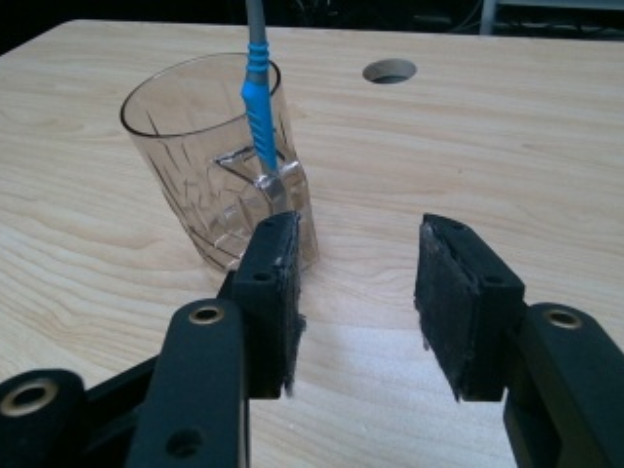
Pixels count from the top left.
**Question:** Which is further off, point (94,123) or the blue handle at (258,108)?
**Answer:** Point (94,123).

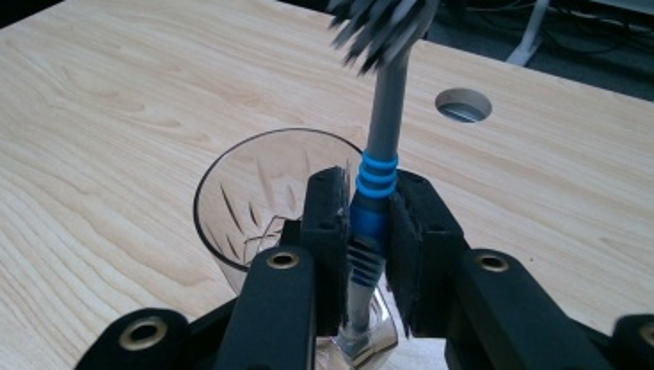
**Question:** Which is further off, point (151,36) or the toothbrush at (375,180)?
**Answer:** Point (151,36).

